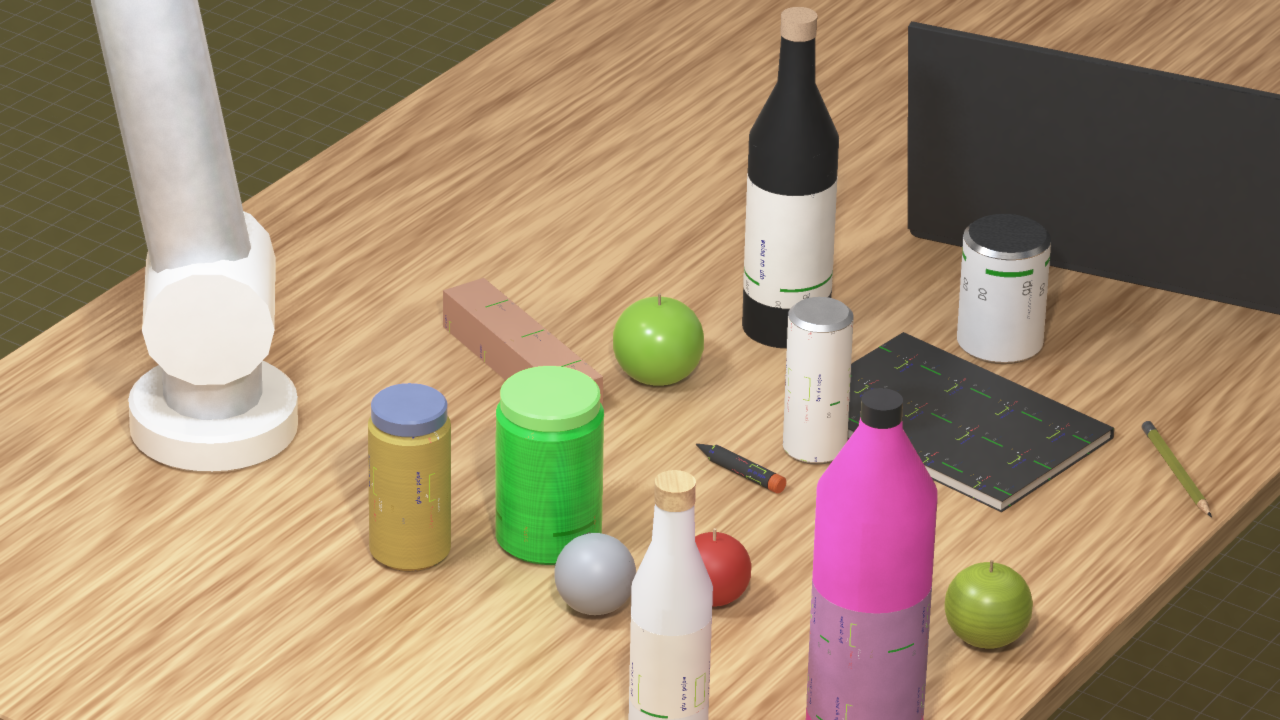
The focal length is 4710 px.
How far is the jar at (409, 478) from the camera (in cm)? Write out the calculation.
Actual size ≈ 15.0 cm
Opposite edges: (409, 383), (409, 570)
Size in the image = 570 − 383 = 187 px
Depth = focal length × actual size / size in the image = 4710 × 15.0 / 187 = 377.8 cm
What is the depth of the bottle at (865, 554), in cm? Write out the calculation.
Actual size ≈ 8.6 cm
Opposite edges: (814, 552), (933, 558)
Size in the image = √((933 − 814)² + (558 − 552)²) = 119 px
Depth = focal length × actual size / size in the image = 4710 × 8.6 / 119 = 340.4 cm
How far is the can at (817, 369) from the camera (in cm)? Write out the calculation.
Actual size ≈ 14.0 cm
Opposite edges: (813, 463), (821, 297)
Size in the image = √((821 − 813)² + (463 − 297)²) = 166 px
Depth = focal length × actual size / size in the image = 4710 × 14.0 / 166 = 397.2 cm
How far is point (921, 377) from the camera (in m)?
3.972
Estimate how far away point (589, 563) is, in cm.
364.4
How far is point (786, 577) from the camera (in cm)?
373.2
